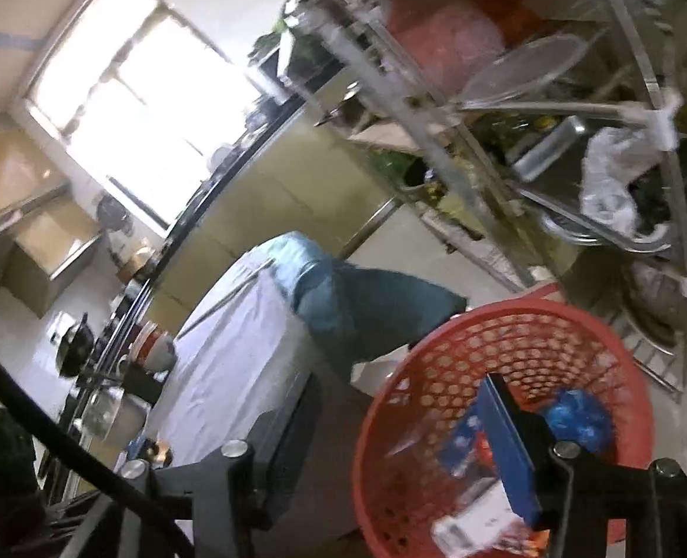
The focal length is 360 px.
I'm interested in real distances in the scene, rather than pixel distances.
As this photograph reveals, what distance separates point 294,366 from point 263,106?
186.5 cm

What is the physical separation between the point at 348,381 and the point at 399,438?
106 millimetres

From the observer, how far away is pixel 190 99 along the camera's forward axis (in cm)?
198.4

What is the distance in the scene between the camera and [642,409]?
145 mm

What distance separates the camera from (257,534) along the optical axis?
28.0 centimetres

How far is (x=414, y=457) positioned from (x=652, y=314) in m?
0.467

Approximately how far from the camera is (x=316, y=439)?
13.67 inches

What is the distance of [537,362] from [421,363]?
10.9cm

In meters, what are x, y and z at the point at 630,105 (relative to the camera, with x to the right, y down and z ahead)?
(0.194, -0.124, 0.170)

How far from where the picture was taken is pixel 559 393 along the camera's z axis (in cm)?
26.1

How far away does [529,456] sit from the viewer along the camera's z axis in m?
0.070

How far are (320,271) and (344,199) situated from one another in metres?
1.353

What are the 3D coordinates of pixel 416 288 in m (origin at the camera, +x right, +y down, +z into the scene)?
(0.118, 0.016, 0.583)

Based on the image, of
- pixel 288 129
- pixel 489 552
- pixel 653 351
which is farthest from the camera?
pixel 288 129

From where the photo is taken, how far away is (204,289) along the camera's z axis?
1854mm

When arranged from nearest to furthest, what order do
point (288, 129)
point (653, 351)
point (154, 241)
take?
point (653, 351) < point (288, 129) < point (154, 241)

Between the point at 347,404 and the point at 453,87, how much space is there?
1.542 feet

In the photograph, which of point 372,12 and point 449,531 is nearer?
point 449,531

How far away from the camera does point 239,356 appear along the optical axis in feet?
1.662

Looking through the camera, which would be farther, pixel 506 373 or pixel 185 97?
pixel 185 97

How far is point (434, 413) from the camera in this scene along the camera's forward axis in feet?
1.080

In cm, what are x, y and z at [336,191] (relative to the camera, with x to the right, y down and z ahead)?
(-3.9, -43.3, 176.3)

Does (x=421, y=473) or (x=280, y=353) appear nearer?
(x=421, y=473)
